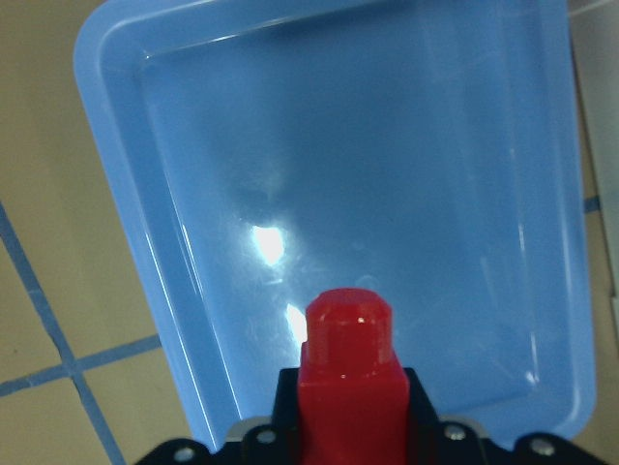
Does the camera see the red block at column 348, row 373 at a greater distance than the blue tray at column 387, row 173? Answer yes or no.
no

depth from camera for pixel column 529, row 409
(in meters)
0.314

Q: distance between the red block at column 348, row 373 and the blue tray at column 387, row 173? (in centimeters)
17.9

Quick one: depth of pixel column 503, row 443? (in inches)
12.3

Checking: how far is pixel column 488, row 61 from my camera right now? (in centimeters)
27.2

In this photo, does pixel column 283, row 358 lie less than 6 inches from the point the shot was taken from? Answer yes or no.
no

